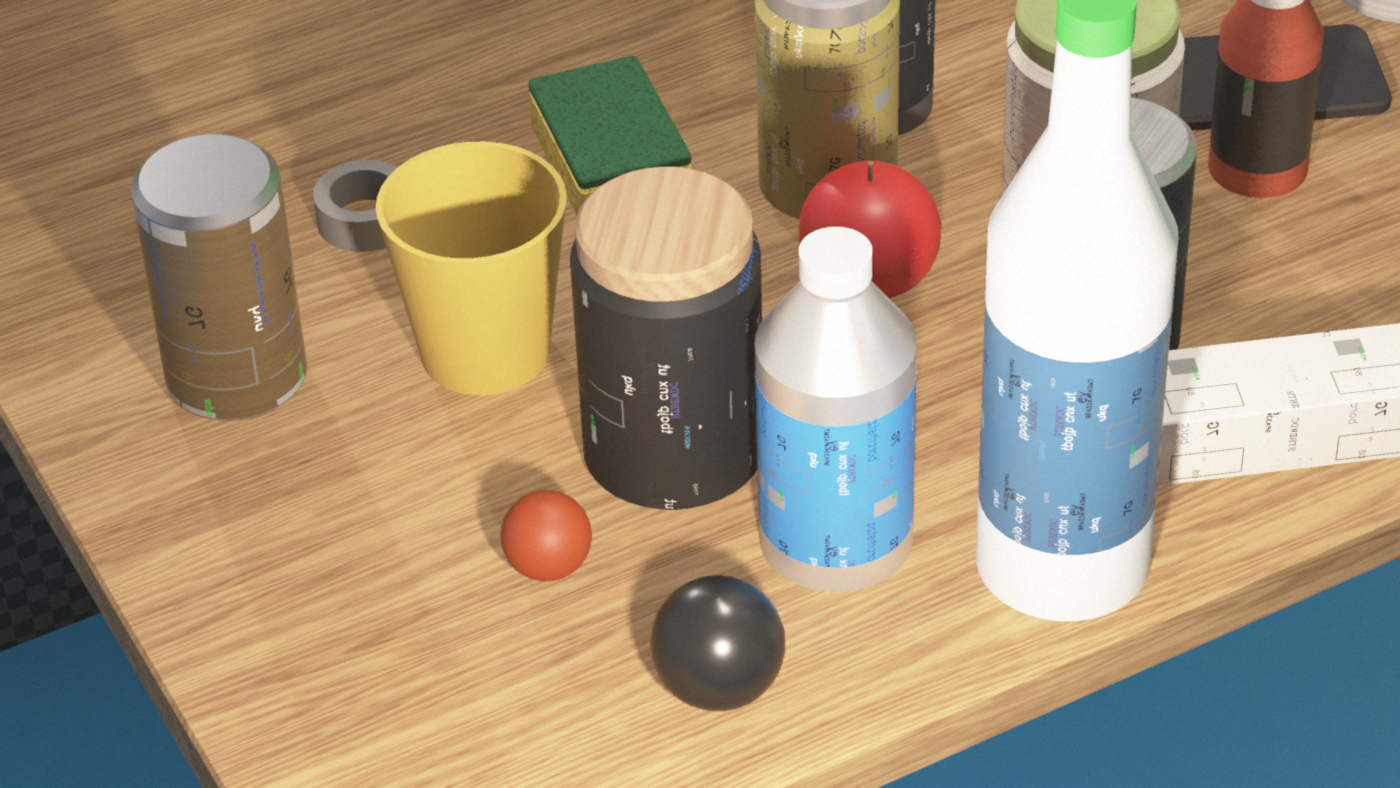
Query: Report the depth value at point [1013, 361]. Roughly is fine.
Result: Approx. 1.4 meters
Query: the depth at the bottle at [835, 422]? Roughly is fine.
Result: Approx. 1.4 meters
Query: the depth at point [1093, 273]? Roughly is fine.
Result: Approx. 1.4 meters
Query: What depth does the camera see point [578, 572] at? Roughly is fine.
Result: Approx. 1.5 meters
Query: What is the depth value of the can at [220, 276]? Roughly is fine.
Result: Approx. 1.5 meters
